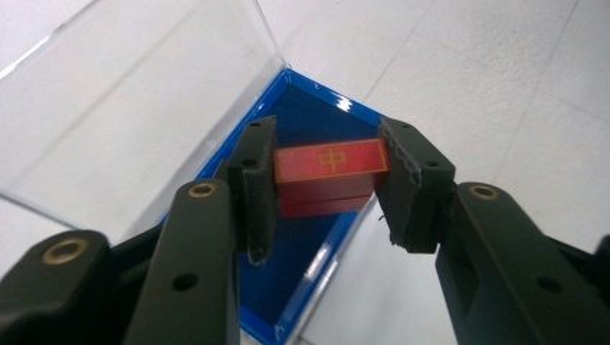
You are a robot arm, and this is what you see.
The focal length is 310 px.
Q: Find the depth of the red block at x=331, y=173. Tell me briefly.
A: The camera is 99 mm from the red block at x=331, y=173.
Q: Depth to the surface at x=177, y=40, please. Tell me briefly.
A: 220 mm.
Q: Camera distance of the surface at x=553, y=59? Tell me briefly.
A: The camera is 217 mm from the surface at x=553, y=59.
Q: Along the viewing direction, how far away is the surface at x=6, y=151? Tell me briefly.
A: 186 mm or so.
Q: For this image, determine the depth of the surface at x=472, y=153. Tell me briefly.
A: 187 mm or so.
